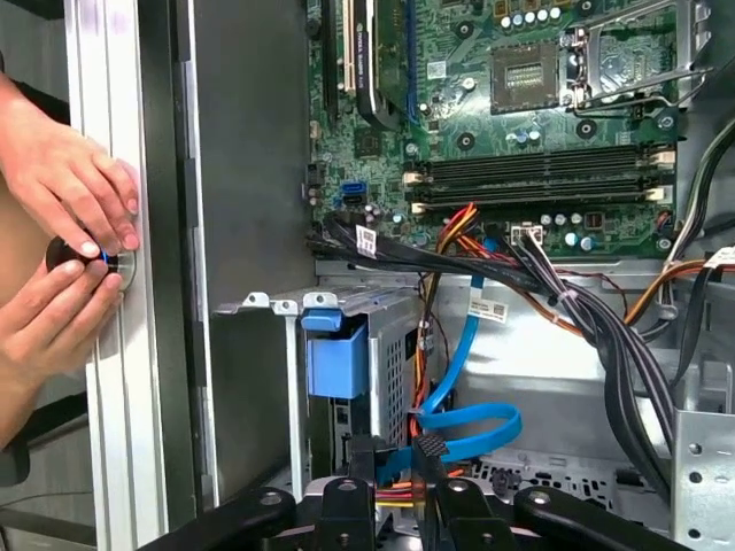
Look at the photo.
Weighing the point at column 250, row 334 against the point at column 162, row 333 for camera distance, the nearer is the point at column 162, row 333.
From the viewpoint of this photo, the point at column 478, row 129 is 30.9 cm away.
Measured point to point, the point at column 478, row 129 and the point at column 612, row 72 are 8.5 cm apart.
